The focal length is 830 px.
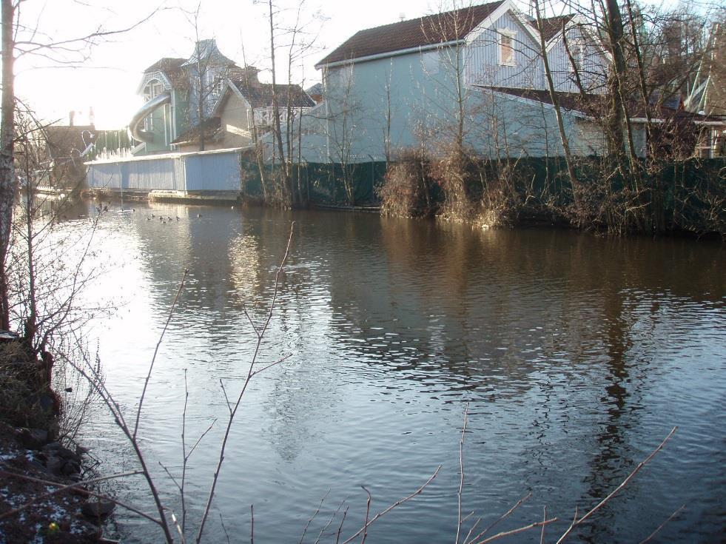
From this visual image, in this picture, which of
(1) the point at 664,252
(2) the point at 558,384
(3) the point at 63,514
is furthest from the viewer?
(1) the point at 664,252

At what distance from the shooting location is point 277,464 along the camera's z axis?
6.09 m

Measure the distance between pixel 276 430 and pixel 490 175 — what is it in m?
19.4

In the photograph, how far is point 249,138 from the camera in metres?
48.1

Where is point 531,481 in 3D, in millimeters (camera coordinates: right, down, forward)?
(1158, 1438, 5664)

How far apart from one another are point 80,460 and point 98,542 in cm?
134

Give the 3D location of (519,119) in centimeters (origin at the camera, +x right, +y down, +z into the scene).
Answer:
(543, -530, 2867)

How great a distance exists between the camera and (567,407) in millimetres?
7180

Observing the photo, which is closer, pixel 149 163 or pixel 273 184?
pixel 273 184

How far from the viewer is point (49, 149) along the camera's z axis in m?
7.51

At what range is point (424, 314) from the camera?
11258 mm

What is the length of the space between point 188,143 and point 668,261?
4426cm

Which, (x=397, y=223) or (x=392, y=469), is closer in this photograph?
(x=392, y=469)

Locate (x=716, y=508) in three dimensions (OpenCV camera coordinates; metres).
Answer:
(2.24, 1.50, 5.23)

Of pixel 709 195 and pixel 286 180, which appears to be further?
pixel 286 180

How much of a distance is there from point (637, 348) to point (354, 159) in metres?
29.0

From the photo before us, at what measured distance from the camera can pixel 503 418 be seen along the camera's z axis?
6.93 metres

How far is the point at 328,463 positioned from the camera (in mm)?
6082

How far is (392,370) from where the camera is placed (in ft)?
28.1

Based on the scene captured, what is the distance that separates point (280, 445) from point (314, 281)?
7986 mm

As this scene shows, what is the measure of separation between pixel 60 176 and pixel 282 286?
272 inches

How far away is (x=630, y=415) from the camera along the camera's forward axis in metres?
6.93

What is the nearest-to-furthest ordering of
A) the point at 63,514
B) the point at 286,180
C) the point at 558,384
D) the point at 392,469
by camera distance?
1. the point at 63,514
2. the point at 392,469
3. the point at 558,384
4. the point at 286,180
